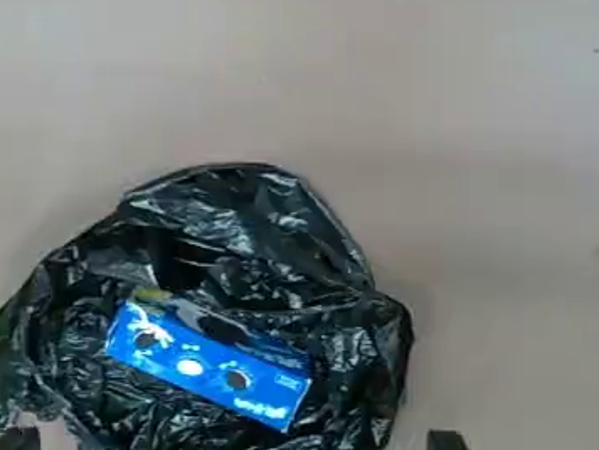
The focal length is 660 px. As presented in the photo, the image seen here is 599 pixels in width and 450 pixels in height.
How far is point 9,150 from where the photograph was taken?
573 mm

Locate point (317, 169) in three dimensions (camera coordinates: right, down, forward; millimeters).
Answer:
(15, -50, 594)

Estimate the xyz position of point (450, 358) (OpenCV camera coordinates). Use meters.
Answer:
(0.146, 0.129, 0.641)

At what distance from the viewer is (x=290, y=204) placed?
560 mm

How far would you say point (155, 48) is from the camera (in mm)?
563

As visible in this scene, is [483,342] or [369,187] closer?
[369,187]

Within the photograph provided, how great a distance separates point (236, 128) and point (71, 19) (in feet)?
0.56

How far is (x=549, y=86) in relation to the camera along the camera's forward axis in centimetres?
59.3

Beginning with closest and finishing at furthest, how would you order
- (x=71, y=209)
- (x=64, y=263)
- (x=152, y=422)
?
(x=64, y=263), (x=71, y=209), (x=152, y=422)

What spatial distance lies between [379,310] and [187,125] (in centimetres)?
23.2

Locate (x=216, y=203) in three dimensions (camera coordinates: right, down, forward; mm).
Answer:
(-66, -17, 512)

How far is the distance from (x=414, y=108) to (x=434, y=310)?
7.56 inches

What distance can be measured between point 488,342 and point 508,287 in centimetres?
5.8

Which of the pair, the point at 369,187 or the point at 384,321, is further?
the point at 369,187

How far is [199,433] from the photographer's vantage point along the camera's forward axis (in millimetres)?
630

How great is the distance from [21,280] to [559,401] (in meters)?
0.54

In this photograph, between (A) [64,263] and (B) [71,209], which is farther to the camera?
(B) [71,209]

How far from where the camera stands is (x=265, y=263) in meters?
0.51

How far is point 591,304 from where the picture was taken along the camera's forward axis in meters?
0.64

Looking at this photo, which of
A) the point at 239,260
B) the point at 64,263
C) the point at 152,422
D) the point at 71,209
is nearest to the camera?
the point at 239,260

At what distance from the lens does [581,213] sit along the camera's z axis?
620 millimetres

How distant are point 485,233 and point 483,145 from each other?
82mm

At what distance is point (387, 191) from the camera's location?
0.60 meters
